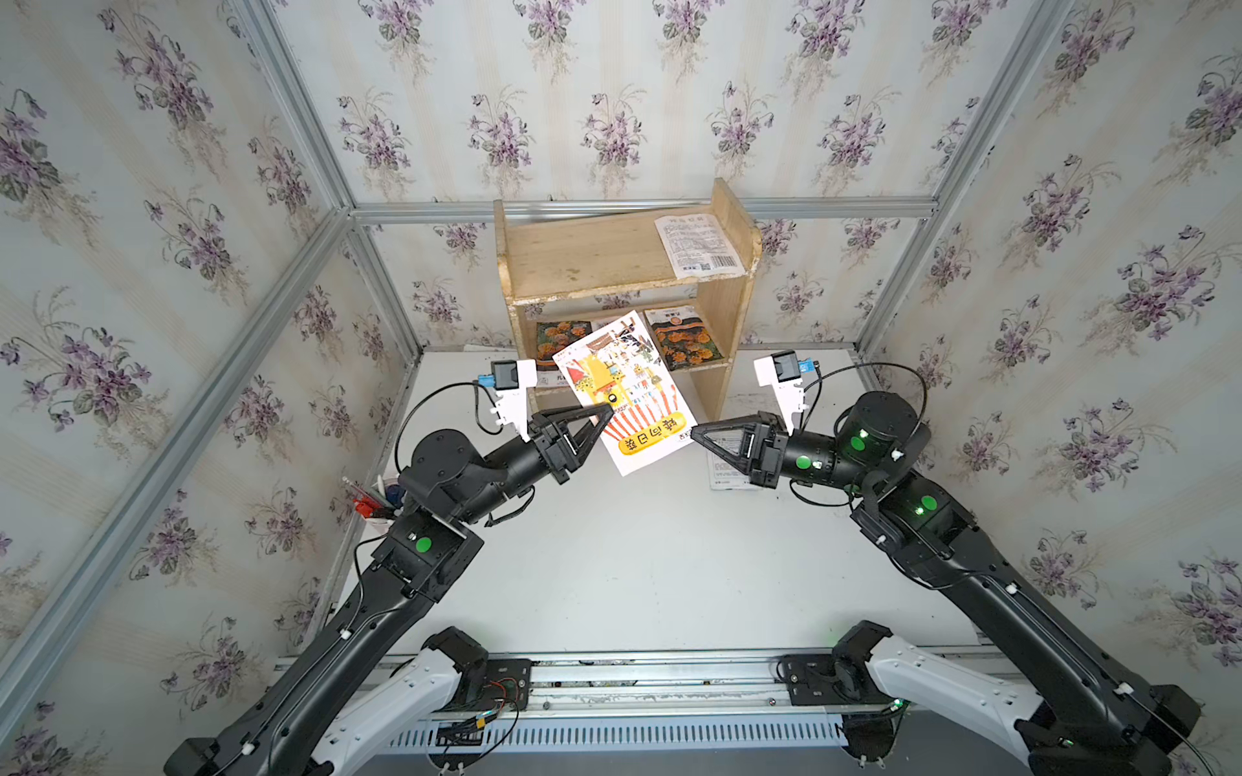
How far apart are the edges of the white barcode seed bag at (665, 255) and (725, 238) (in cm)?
11.1
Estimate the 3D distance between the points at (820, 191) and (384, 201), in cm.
88.8
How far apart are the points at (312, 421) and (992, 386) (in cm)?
127.7
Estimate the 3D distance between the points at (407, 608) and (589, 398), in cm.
28.5
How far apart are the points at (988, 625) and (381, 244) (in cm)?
118.3
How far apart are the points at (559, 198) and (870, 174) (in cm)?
62.6
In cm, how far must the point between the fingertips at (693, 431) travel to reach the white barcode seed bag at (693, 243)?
36.6
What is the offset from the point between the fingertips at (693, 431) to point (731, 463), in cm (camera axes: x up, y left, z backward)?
-3.5, -4.1, 2.0
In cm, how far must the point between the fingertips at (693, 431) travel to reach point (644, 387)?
7.9
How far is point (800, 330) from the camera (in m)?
1.251
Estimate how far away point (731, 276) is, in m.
0.750
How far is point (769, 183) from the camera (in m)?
0.955
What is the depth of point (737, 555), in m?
0.888
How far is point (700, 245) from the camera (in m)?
0.781
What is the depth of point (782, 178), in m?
0.954
